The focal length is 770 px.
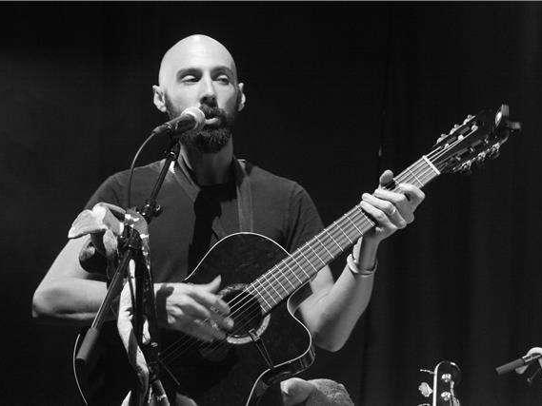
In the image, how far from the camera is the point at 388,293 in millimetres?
3931

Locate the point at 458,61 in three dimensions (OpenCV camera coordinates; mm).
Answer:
(955, -722, 3916)

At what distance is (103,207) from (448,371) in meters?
2.07

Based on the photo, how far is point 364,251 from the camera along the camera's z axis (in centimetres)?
231

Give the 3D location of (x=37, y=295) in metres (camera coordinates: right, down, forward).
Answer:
(-0.73, 0.29, 2.41)

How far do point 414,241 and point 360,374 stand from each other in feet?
2.47

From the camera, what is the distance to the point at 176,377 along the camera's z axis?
2.26 meters

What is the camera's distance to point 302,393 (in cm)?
295

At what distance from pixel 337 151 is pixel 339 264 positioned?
0.61 m

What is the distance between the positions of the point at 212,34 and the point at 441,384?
2.20 metres

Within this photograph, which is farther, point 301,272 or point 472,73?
point 472,73

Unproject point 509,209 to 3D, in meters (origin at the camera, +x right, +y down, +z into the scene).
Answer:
(1.16, 0.03, 3.75)

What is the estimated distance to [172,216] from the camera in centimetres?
256

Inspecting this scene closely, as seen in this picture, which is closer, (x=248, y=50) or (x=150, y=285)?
(x=150, y=285)

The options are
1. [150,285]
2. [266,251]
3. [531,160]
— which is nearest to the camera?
[150,285]

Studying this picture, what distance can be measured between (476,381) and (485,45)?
65.8 inches

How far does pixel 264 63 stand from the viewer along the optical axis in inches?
166

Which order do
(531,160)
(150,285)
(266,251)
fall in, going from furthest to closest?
(531,160) > (266,251) > (150,285)

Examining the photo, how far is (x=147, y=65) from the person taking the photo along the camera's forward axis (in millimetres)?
4206

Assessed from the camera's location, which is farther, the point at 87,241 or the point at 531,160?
the point at 531,160

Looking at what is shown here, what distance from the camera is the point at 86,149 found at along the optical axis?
4.21 metres

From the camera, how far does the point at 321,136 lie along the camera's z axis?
13.7 feet

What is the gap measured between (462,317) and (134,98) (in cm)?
208
